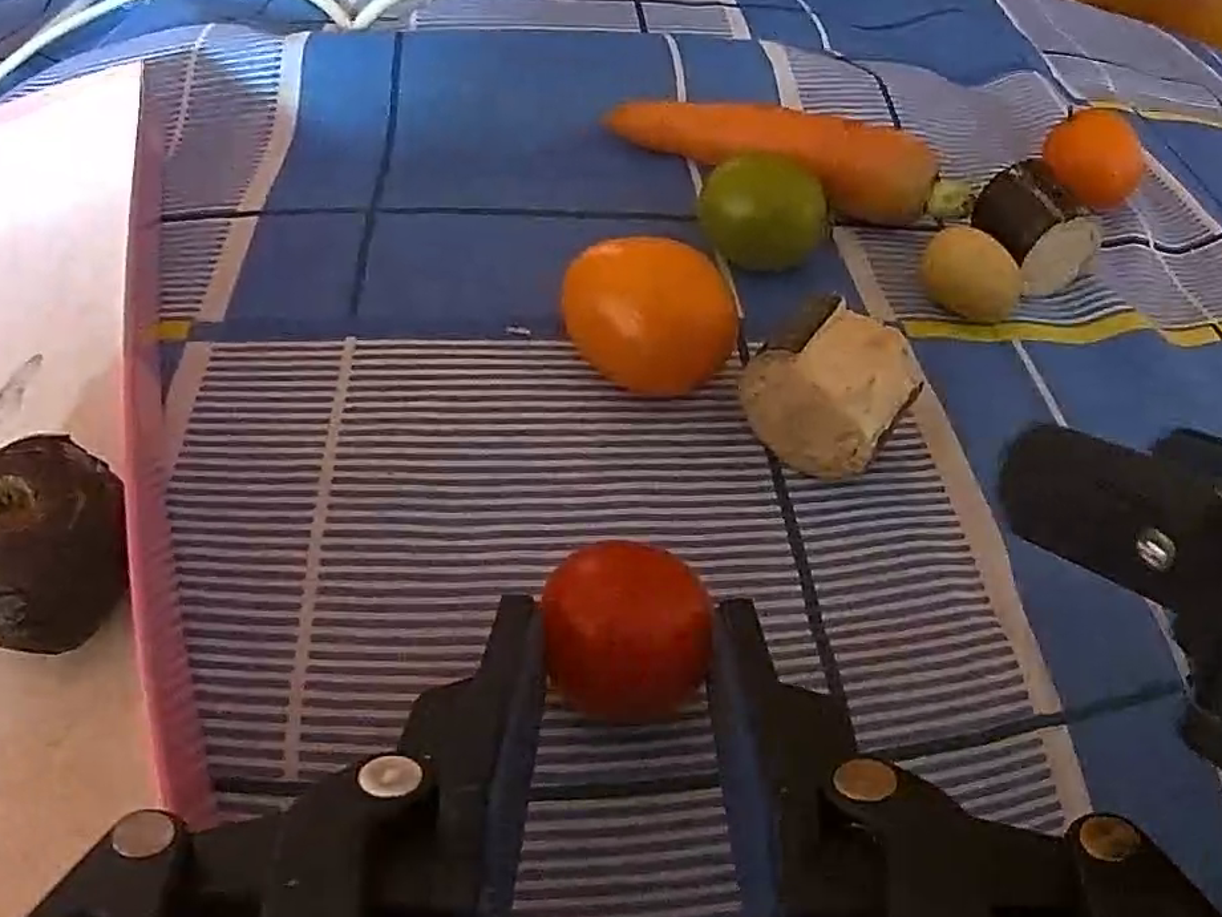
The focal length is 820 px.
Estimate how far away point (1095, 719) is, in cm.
13.1
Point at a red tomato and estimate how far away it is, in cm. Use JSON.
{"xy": [624, 610], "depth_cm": 11.8}
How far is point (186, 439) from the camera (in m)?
0.160
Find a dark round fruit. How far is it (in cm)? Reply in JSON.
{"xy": [33, 533], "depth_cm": 11.2}
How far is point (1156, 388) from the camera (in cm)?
20.0
